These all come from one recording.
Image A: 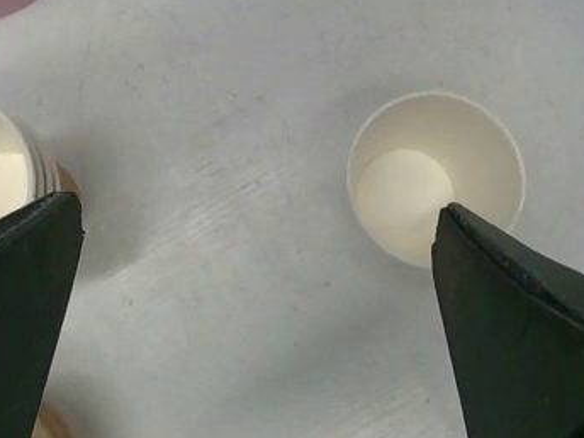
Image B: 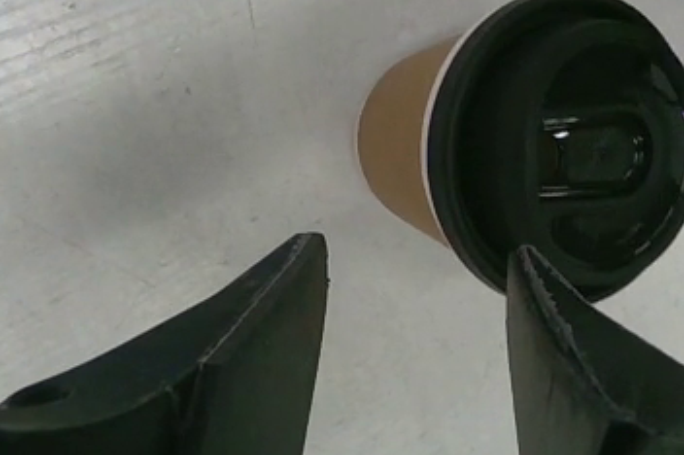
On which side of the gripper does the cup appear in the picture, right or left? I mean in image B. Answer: Right.
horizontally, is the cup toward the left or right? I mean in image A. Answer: Right.
